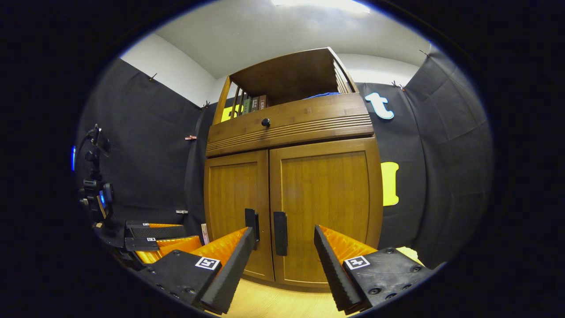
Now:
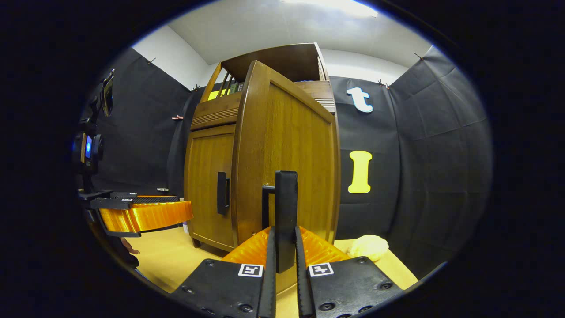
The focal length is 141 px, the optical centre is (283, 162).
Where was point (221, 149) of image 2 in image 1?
[244, 180]
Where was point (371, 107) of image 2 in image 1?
[391, 113]
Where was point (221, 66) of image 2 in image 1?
[230, 80]
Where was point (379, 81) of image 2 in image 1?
[394, 83]
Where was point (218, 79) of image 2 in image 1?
[229, 94]
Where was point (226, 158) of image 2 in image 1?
[252, 190]
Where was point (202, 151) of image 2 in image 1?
[223, 181]
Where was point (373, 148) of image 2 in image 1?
[399, 157]
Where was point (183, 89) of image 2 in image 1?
[193, 107]
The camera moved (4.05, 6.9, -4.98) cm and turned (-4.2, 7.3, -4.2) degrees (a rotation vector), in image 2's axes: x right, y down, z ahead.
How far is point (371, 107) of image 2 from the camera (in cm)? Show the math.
In image 1: (391, 113)
Lens distortion: too large to triangulate
Depth by eye: about 84.7 cm
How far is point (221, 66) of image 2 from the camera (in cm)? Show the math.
In image 1: (230, 80)
Lens distortion: too large to triangulate
Depth by eye: about 60.1 cm
